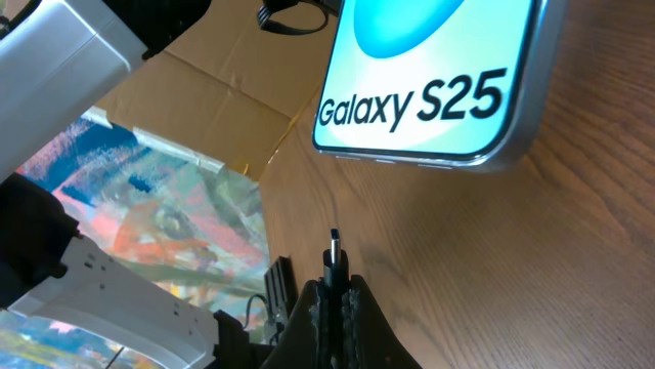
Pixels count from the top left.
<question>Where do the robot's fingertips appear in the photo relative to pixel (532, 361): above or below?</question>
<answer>above</answer>
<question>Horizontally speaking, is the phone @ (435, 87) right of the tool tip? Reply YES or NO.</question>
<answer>YES</answer>
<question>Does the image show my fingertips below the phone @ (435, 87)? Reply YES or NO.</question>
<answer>YES</answer>
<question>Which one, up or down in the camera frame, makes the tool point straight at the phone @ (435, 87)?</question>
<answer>up</answer>
